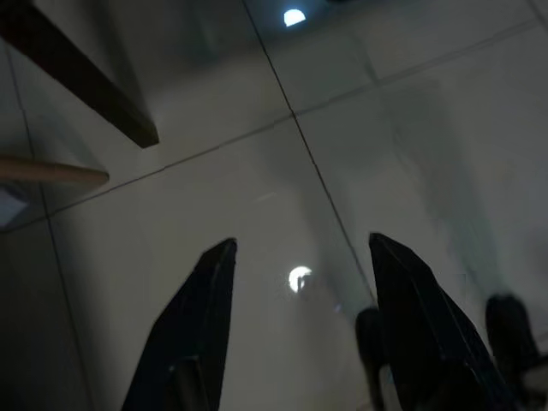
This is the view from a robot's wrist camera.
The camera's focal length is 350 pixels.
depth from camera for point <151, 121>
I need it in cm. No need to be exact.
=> I'd say 78 cm.
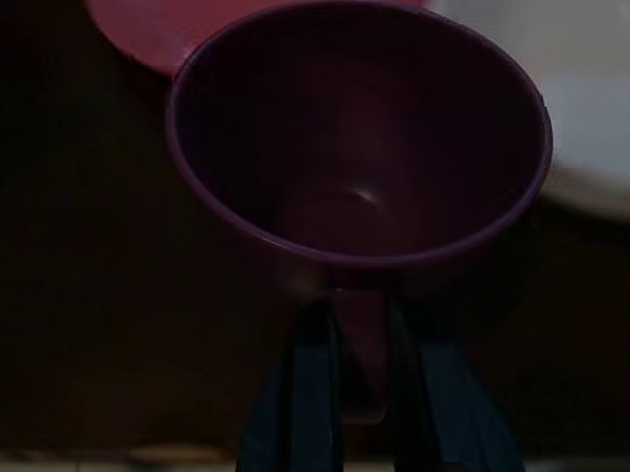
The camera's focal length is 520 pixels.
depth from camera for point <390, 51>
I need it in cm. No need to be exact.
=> I'd say 15 cm.
